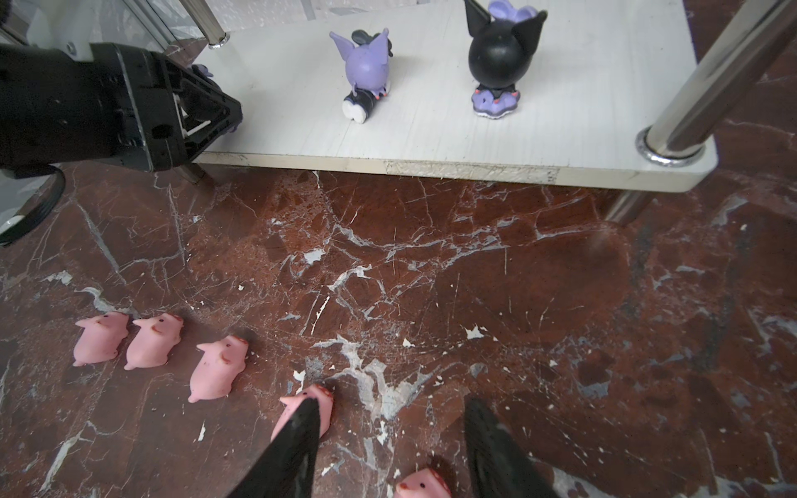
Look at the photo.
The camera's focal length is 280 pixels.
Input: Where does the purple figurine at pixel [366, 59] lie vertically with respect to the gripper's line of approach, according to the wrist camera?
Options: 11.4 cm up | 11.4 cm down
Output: 11.4 cm up
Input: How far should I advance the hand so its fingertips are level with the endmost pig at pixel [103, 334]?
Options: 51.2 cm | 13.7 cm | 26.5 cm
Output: 13.7 cm
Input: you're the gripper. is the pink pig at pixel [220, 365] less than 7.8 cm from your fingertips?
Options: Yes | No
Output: No
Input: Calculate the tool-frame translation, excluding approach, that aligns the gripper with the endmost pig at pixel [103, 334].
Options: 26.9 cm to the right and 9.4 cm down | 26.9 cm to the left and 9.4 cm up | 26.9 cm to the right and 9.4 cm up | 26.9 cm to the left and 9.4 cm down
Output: 26.9 cm to the left and 9.4 cm down
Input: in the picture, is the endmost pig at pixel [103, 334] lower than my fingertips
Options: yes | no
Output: no
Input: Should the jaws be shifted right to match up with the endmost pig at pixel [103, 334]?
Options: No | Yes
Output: No
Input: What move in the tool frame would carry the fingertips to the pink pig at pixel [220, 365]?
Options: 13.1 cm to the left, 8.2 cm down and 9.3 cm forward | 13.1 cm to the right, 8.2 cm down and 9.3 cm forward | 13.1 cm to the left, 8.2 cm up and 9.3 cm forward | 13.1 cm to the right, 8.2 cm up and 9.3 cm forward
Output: 13.1 cm to the left, 8.2 cm down and 9.3 cm forward
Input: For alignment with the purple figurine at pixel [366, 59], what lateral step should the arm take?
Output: 1.9 cm to the left
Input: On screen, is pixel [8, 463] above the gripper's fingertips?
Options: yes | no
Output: no
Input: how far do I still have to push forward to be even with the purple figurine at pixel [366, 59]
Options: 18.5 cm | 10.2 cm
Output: 18.5 cm
